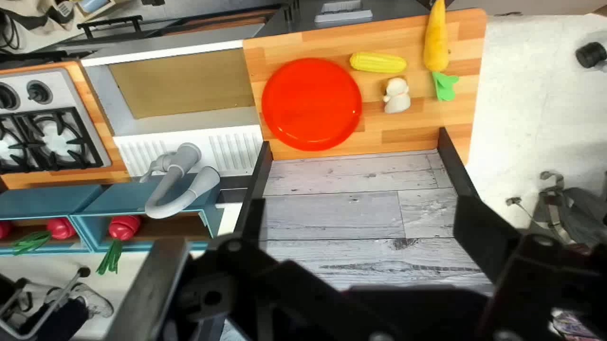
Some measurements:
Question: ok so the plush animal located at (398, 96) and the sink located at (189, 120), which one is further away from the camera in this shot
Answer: sink

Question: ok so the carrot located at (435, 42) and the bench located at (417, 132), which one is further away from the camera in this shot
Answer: bench

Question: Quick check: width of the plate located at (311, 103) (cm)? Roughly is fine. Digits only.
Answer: 18

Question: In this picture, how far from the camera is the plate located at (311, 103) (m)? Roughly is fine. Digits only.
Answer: 0.65

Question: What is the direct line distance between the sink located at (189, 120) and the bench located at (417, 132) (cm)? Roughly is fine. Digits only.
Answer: 47

